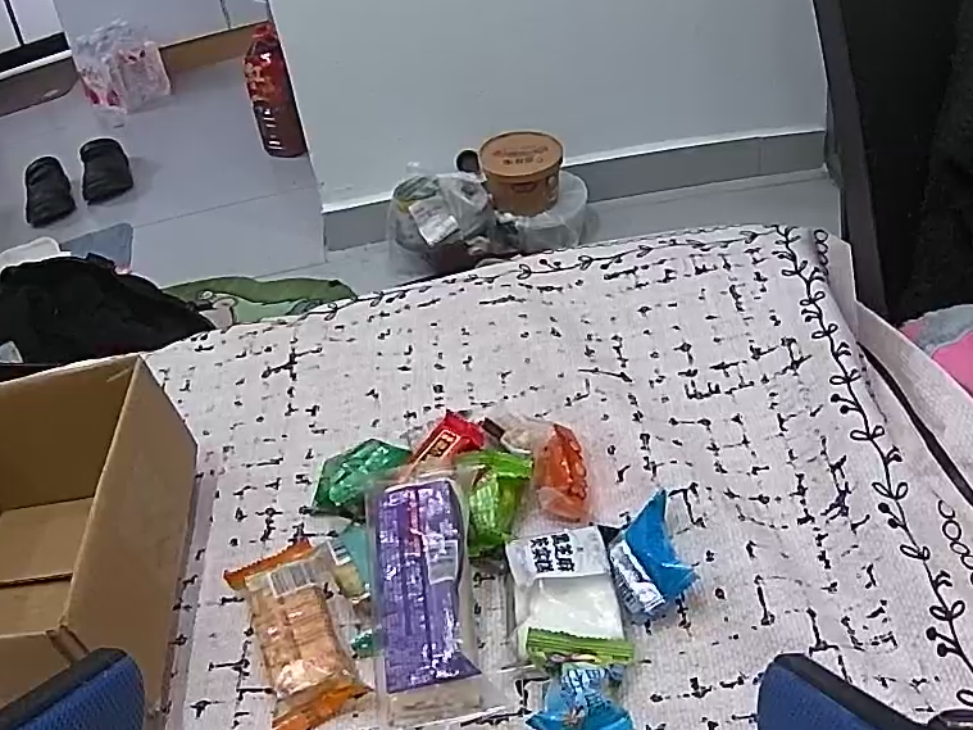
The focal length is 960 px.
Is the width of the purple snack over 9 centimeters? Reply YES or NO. NO.
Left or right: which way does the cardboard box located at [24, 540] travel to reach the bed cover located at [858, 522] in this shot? right
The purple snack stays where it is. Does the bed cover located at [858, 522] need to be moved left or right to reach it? left
